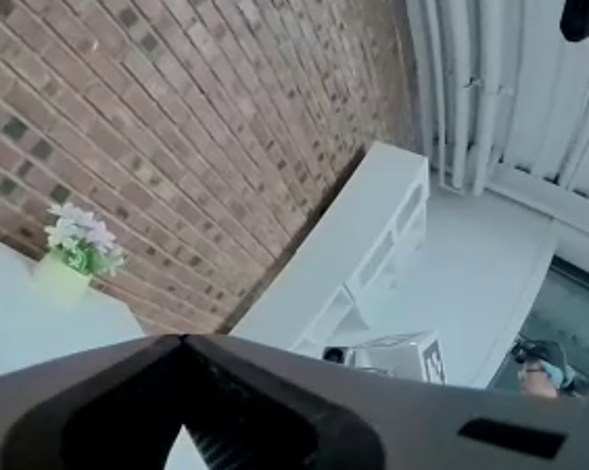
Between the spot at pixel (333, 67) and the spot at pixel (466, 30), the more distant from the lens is the spot at pixel (466, 30).
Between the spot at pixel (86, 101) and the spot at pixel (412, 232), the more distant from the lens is the spot at pixel (412, 232).
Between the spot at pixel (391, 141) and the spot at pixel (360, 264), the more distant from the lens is the spot at pixel (391, 141).
